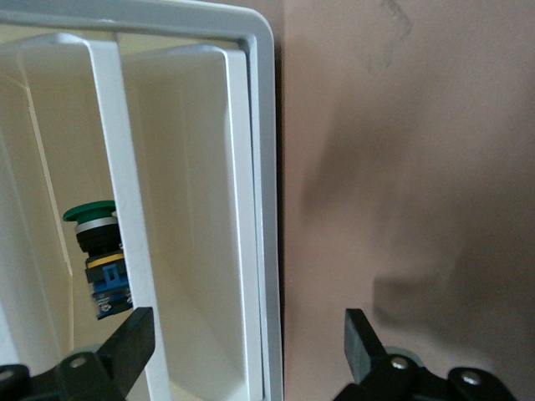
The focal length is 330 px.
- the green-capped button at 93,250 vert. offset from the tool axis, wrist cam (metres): up by 0.03
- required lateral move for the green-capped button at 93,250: left
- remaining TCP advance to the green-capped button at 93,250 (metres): 0.05
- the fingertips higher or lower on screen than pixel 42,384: higher
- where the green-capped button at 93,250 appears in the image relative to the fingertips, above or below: above
